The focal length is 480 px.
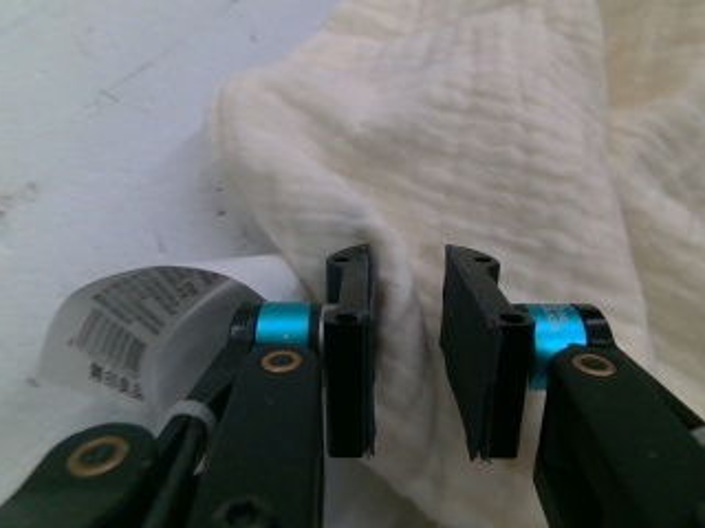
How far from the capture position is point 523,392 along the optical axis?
0.238ft

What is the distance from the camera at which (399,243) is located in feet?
0.329

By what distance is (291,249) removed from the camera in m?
0.100

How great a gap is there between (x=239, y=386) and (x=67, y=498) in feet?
0.072

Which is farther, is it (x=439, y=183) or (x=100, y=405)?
(x=439, y=183)

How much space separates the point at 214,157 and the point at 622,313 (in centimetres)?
10.2

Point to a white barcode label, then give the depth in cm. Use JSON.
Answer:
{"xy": [133, 324], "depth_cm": 8.1}

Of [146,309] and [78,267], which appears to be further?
[78,267]

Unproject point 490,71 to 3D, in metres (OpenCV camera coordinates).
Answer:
(0.036, -0.050, 0.122)

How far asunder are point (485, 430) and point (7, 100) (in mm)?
140

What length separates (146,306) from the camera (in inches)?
3.18

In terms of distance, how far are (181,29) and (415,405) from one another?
13.0 cm

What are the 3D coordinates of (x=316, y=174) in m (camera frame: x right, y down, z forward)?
(-0.008, -0.019, 0.102)

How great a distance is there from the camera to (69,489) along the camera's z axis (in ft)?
0.170

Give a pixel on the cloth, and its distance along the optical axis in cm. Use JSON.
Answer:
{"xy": [512, 144], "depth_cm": 11.0}

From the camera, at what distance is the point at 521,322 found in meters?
0.073

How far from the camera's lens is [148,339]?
8.1 cm

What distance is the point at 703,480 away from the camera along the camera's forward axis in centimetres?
4.9

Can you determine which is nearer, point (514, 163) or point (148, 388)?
point (148, 388)
